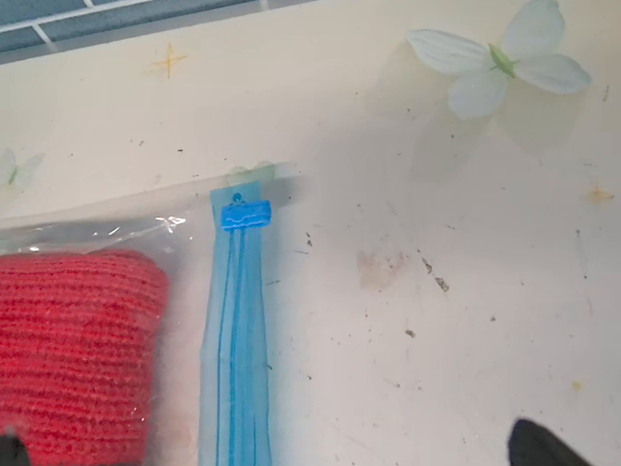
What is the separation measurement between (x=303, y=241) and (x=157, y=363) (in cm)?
11.3

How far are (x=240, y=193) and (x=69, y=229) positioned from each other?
138 mm

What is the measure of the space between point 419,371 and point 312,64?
21.5cm

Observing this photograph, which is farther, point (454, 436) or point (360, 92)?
point (360, 92)

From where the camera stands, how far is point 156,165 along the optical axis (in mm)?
360

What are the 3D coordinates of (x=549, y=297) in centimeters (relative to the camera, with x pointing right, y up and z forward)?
(12.8, -3.1, 29.7)

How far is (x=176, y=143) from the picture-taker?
364 millimetres

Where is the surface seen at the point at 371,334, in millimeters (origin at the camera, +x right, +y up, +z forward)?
(33, -52, 299)

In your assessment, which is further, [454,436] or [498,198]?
[498,198]

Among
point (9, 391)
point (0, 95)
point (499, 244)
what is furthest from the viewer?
point (0, 95)

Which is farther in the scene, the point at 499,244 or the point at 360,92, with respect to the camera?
the point at 360,92

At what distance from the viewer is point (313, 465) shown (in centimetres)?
27.8

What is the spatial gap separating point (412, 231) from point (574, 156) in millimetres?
109

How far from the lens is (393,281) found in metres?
0.309

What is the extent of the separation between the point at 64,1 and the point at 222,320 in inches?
13.01

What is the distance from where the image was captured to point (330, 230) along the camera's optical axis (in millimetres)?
325

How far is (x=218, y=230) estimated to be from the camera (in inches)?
11.95

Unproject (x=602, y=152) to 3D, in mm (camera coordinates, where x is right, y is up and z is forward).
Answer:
(176, 48, 324)

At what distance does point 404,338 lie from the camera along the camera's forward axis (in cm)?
29.7

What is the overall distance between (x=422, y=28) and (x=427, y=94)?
5.8 centimetres

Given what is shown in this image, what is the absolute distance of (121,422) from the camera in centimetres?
26.3

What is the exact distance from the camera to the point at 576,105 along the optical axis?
1.109 feet

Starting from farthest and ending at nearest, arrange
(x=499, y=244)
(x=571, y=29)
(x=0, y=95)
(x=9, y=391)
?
(x=0, y=95), (x=571, y=29), (x=499, y=244), (x=9, y=391)
